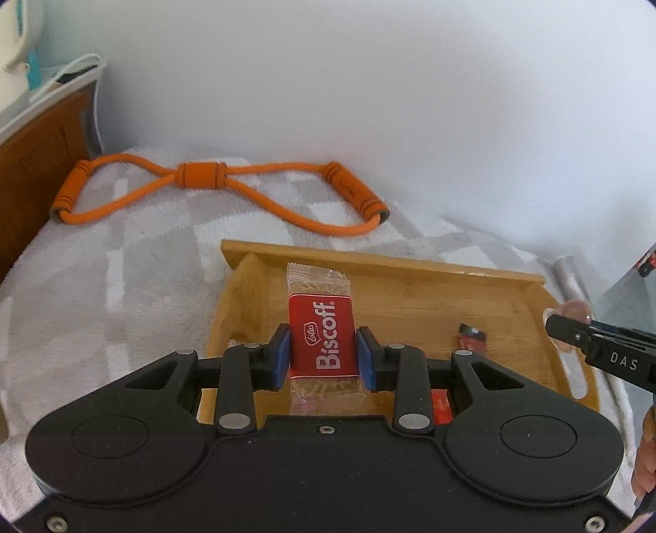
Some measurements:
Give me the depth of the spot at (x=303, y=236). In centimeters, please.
Close to 30.8 centimeters.
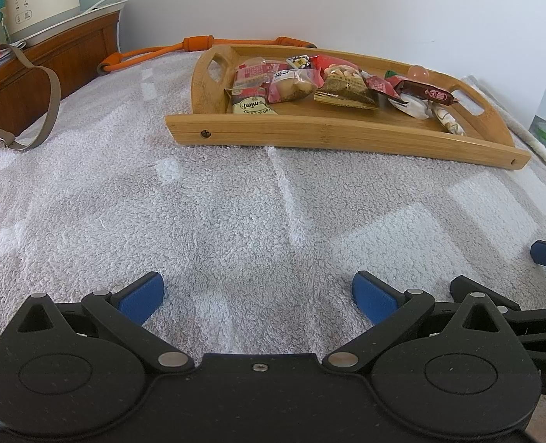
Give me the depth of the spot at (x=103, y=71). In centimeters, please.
Close to 42.4 centimeters.
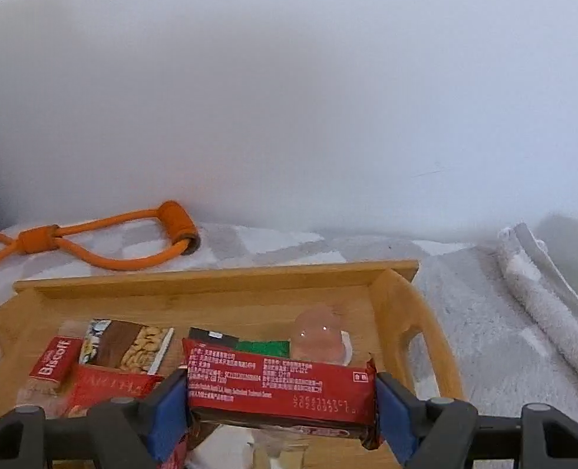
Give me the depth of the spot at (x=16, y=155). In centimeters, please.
Close to 57.1 centimeters.
